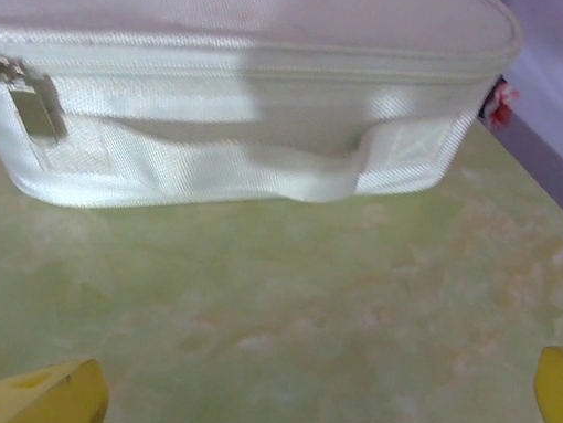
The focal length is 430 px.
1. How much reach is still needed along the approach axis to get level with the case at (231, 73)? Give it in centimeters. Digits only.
10.1
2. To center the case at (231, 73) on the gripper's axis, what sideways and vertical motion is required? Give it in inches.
1.3 to the left / 1.9 up
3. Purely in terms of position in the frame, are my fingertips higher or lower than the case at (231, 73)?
lower
